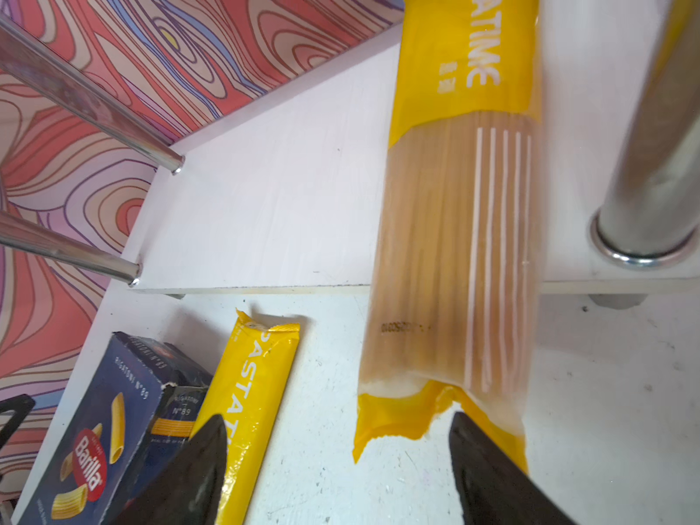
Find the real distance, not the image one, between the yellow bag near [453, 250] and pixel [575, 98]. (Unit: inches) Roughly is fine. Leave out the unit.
4
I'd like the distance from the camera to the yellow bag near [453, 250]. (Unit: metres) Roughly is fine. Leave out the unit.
0.12
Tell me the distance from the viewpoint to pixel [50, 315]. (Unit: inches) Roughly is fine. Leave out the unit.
21
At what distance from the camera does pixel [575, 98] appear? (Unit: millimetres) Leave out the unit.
154
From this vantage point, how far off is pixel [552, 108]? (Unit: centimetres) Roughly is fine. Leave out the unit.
16
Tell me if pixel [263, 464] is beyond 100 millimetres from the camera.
yes
